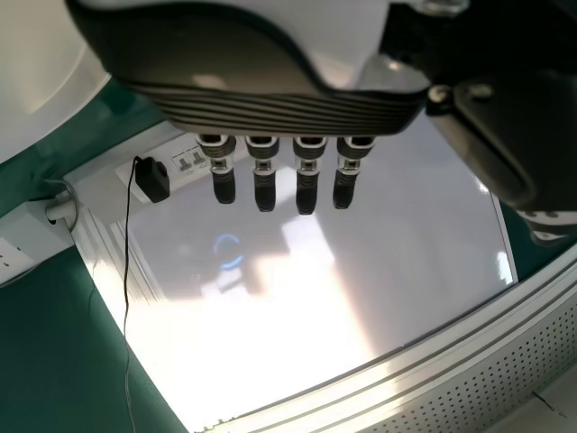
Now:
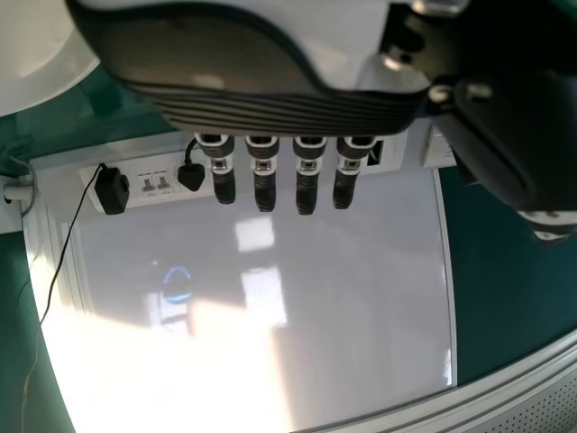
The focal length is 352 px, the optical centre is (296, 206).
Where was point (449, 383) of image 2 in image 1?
[509, 282]
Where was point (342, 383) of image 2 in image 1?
[410, 303]
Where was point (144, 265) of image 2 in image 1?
[200, 240]
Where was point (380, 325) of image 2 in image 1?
[433, 239]
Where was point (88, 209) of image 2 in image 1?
[133, 204]
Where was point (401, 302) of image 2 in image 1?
[448, 213]
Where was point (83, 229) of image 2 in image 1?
[132, 224]
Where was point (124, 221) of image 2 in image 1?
[170, 204]
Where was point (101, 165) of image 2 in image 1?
[135, 159]
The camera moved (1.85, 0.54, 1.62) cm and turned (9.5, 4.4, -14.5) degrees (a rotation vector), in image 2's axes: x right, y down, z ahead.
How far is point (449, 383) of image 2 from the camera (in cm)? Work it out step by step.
Match in image 1: (509, 282)
Lens distortion: too large to triangulate
Estimated depth ≈ 58.8 cm
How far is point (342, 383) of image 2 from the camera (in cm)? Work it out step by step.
Match in image 1: (410, 303)
Lens distortion: too large to triangulate
Estimated depth ≈ 54.5 cm
